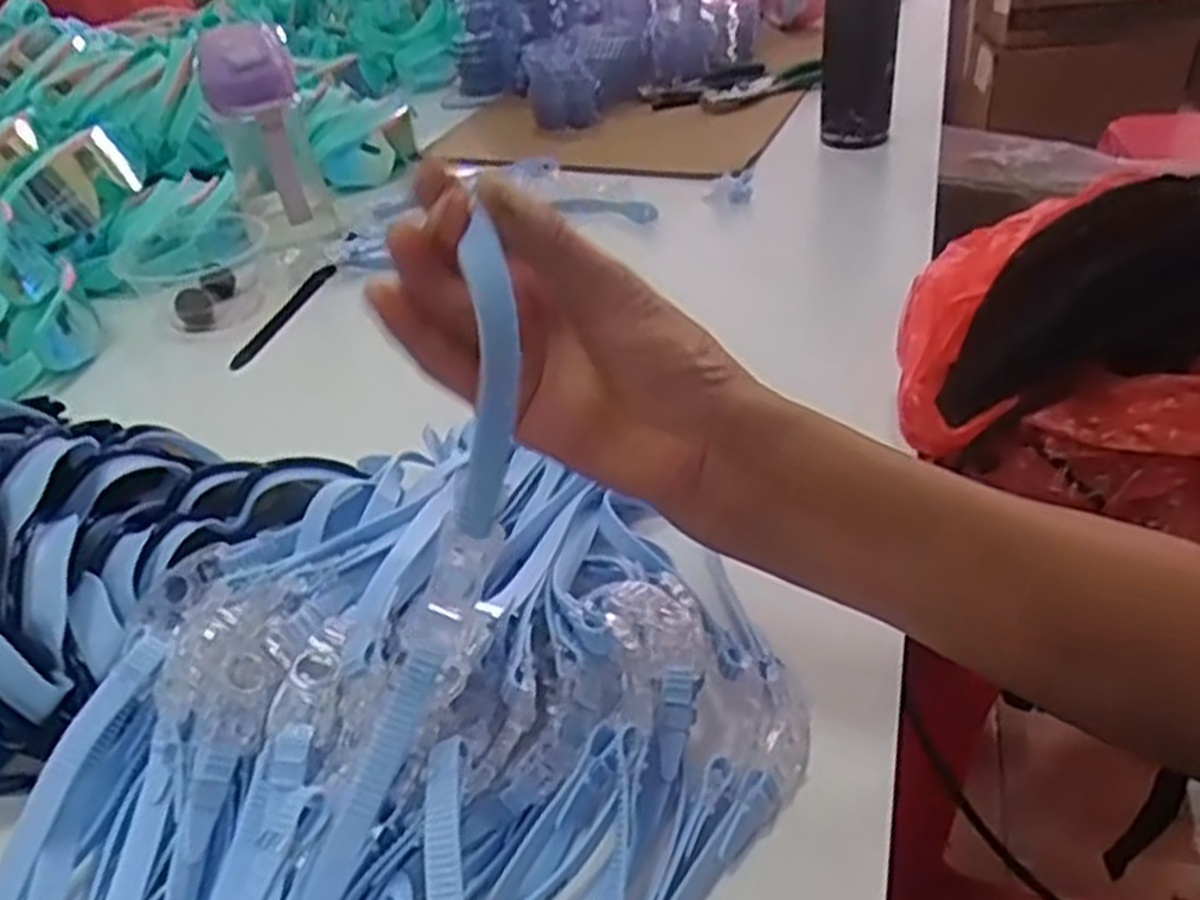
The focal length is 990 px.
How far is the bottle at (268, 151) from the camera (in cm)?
75.8
